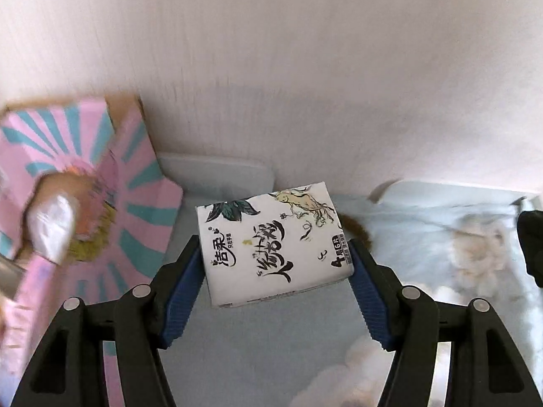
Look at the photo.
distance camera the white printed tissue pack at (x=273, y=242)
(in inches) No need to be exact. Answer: 4 inches.
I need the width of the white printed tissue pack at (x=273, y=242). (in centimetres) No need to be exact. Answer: 6 centimetres.
